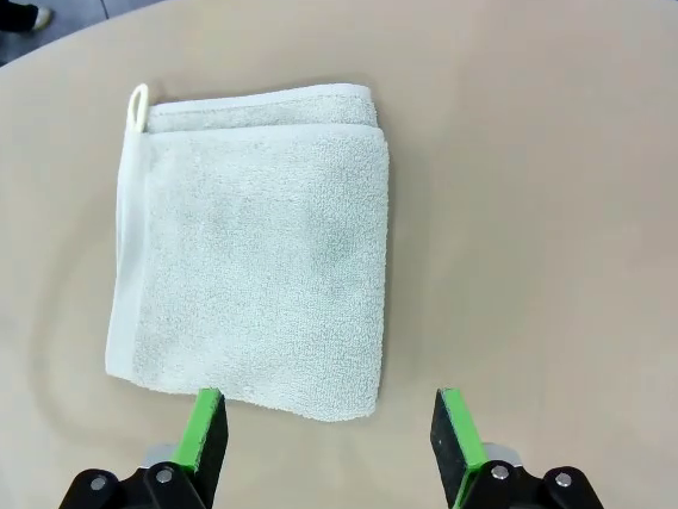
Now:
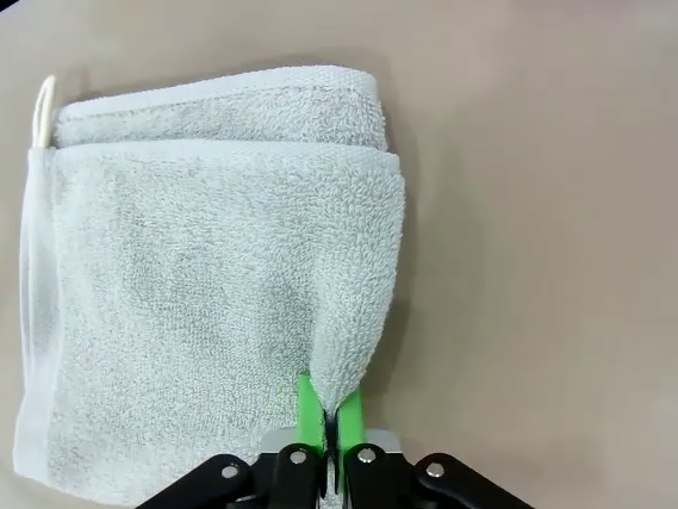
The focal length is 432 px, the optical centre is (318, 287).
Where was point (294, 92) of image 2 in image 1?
[326, 98]
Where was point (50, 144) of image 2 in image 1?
[144, 130]
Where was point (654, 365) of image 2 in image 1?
[562, 258]
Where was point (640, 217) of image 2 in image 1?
[536, 163]
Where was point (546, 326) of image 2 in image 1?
[482, 233]
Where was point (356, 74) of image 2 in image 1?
[360, 87]
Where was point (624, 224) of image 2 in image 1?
[526, 168]
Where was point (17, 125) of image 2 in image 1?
[101, 120]
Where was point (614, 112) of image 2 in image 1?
[515, 101]
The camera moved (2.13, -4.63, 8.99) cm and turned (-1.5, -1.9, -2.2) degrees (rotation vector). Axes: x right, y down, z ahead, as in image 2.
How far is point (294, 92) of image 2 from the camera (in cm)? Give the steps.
Match in image 1: (326, 98)
Lens distortion: too large to triangulate
Depth by eye ~ 12.5 cm
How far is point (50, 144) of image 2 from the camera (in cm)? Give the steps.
Match in image 1: (144, 130)
Lens distortion: too large to triangulate
Depth by eye ~ 15.8 cm
